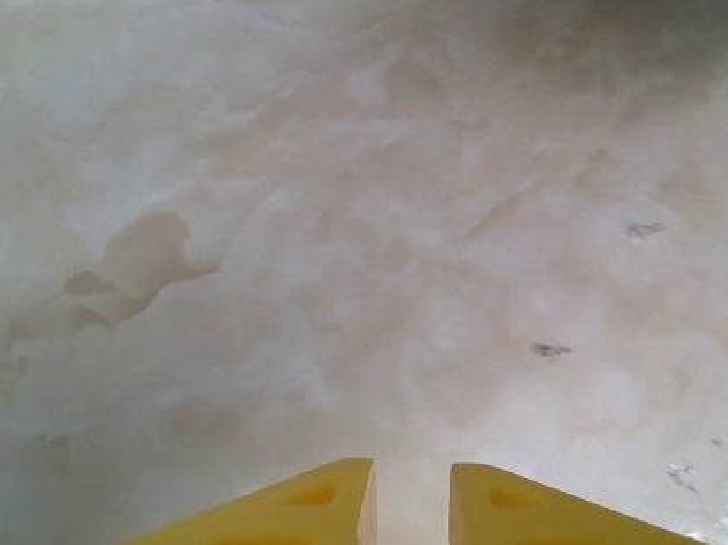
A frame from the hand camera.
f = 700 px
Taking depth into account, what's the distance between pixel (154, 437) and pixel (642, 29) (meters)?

roughly 0.215 meters

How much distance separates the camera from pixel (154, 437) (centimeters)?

roughly 20.6 centimeters

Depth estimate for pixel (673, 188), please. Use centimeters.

roughly 23.0 centimeters

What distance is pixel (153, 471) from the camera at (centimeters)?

roughly 20.3 centimeters

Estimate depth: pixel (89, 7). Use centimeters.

roughly 23.8 centimeters

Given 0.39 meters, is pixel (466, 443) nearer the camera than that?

yes

